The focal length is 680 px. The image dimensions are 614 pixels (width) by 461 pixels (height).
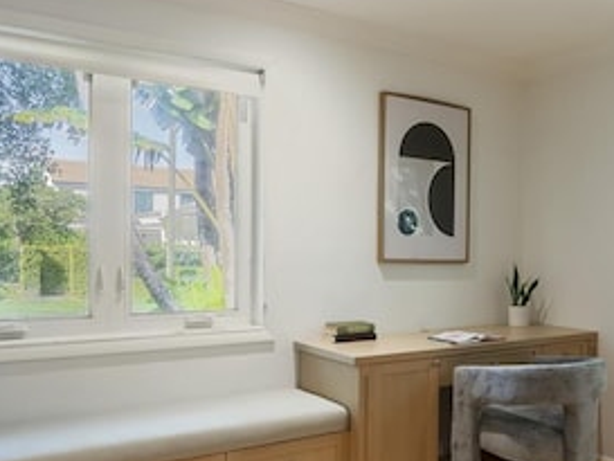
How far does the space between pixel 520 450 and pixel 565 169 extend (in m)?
1.80

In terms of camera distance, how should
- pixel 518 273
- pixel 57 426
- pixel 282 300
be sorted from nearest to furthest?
pixel 57 426
pixel 282 300
pixel 518 273

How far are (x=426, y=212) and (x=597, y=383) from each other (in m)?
1.48

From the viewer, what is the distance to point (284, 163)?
136 inches

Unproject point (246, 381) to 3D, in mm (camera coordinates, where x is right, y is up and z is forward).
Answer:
(-270, -727, 3324)

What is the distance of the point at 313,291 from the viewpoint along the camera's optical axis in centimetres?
352

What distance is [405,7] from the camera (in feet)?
11.0

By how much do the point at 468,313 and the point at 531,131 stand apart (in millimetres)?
1227

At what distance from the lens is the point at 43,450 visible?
249 centimetres

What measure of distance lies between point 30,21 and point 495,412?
2.58m

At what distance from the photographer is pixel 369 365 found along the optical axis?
2983mm

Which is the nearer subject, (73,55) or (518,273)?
(73,55)

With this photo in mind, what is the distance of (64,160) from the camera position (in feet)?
10.1

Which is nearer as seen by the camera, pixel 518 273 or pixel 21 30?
pixel 21 30

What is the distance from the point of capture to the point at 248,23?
134 inches

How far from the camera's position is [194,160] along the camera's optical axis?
131 inches

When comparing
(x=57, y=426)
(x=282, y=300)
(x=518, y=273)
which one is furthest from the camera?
(x=518, y=273)

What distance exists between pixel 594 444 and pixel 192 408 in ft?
5.76

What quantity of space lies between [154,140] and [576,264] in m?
2.38

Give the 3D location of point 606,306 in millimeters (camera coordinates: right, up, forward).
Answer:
(1681, -427, 3560)

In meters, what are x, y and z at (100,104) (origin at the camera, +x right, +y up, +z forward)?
(-0.85, 0.53, 3.13)

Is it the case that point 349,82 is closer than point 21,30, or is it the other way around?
point 21,30

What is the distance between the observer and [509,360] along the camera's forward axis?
3352 millimetres
